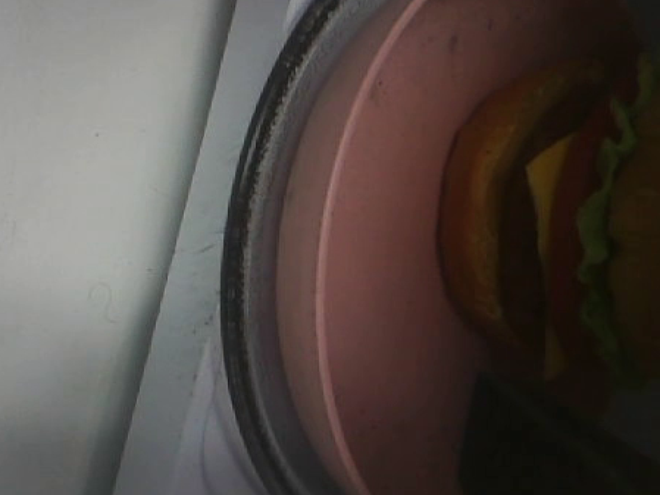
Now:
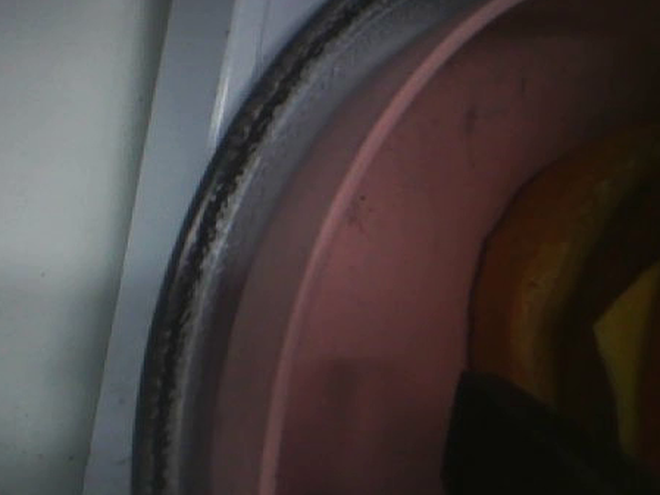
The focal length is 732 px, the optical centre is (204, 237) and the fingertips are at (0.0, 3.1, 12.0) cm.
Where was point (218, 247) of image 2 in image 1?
[287, 101]
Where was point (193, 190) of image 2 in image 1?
[274, 58]
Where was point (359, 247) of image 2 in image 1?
[375, 118]
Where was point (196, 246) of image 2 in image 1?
[274, 96]
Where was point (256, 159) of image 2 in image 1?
[314, 45]
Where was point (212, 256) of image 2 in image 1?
[283, 106]
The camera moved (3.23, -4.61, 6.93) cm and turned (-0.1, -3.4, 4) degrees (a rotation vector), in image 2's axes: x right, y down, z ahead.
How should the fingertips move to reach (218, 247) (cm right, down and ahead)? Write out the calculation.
In image 1: (287, 101)
Lens distortion: small
Corrected for the turn = (287, 101) rotated by (0.1, 3.4, -4) degrees = (321, 92)
Shift in y = 92 - 247 = -155 px
Pixels from centre = 92 - 237 = -145 px
Depth = (focal length × move down - pixels from centre × move ahead) / shift = (732 × (-4.61) - (-145) × 6.93) / (-155) = (-3374.52 - (-1004.85)) / (-155) = -2369.67 / (-155) = 15.3 cm
Right of the camera = (x - centre x) × depth / focal length = (218 - 204) × 15.3 / 732 = 0.3 cm
Down from the camera = (y - centre y) × depth / focal length = (247 - 237) × 15.3 / 732 = 0.2 cm
Offset = (right, down, depth) - fingertips = (0.3, 0.2, 15.3) - (0.0, 3.1, 12.0) = (0.3, -2.9, 3.3) cm
Between the fingers? no
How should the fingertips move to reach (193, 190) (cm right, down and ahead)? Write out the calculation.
In image 1: (274, 58)
Lens distortion: small
Corrected for the turn = (274, 58) rotated by (0.1, 3.4, -4) degrees = (305, 49)
Shift in y = 49 - 190 = -141 px
Pixels from centre = 49 - 237 = -188 px
Depth = (focal length × move down - pixels from centre × move ahead) / shift = (732 × (-4.61) - (-188) × 6.93) / (-141) = (-3374.52 - (-1302.84)) / (-141) = -2071.68 / (-141) = 14.7 cm
Right of the camera = (x - centre x) × depth / focal length = (193 - 204) × 14.7 / 732 = -0.2 cm
Down from the camera = (y - centre y) × depth / focal length = (190 - 237) × 14.7 / 732 = -0.9 cm
Offset = (right, down, depth) - fingertips = (-0.2, -0.9, 14.7) - (0.0, 3.1, 12.0) = (-0.2, -4.0, 2.7) cm
Between the fingers? no
